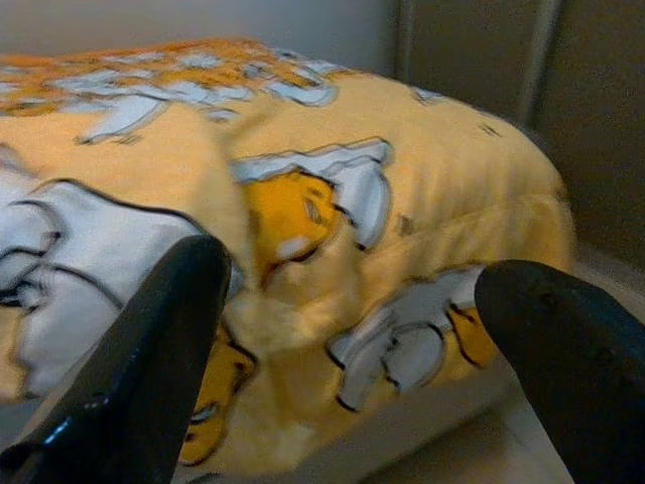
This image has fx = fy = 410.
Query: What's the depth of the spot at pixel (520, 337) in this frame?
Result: It's roughly 3.5 inches from the lens.
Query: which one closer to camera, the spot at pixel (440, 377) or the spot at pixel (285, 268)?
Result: It looks like the spot at pixel (285, 268) is nearer.
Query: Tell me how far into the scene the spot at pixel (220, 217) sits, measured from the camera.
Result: That's 13.6 inches.
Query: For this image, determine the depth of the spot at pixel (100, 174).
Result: Close to 14.5 inches.
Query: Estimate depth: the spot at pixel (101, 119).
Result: Close to 18.0 inches.
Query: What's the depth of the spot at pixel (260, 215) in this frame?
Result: That's 16.5 inches.
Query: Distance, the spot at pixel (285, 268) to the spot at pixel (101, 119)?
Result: Around 10.7 inches.
